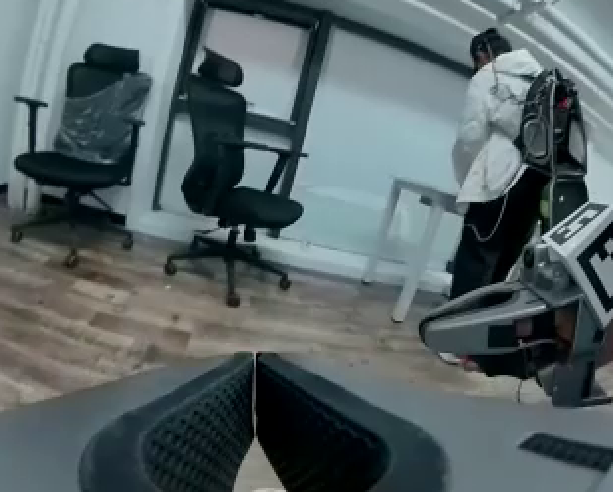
Taking 6 metres as the threshold, is point (419, 100) beyond it from the camera?
Answer: no
Taking 1 metre as the threshold, is point (350, 18) beyond it from the camera?
Answer: yes
Taking 1 metre as the threshold, is point (385, 131) beyond it from the camera?
Answer: yes
Taking 5 metres as the threshold, is point (151, 179) beyond it from the camera?
Answer: no
Taking 3 metres as the threshold, is point (457, 6) beyond it from the camera?
Answer: no
Taking 0.5 metres as the threshold, is point (72, 379) beyond it from the camera?
Answer: yes
Please tell me the depth of point (44, 366) as seen from the camera. (in m) No need to be exact.
Answer: 0.7
